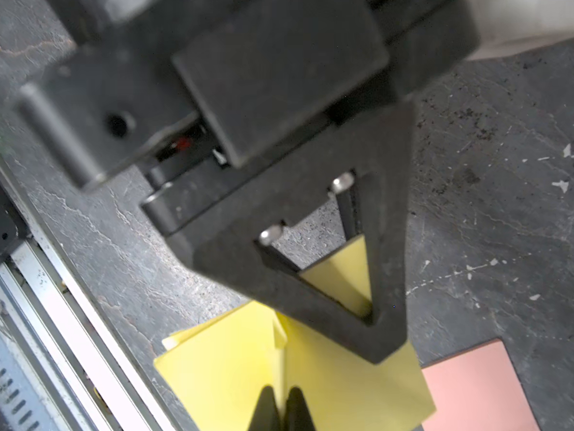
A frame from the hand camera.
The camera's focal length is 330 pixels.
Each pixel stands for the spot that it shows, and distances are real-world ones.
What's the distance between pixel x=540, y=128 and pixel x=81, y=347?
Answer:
0.419 m
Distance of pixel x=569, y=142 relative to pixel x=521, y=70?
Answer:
0.063 m
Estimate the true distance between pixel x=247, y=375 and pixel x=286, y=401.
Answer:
0.023 m
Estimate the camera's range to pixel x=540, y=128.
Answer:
0.249 m
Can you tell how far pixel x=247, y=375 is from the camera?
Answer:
0.105 m
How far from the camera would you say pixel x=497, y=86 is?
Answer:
0.254 m
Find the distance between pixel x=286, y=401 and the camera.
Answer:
0.086 m
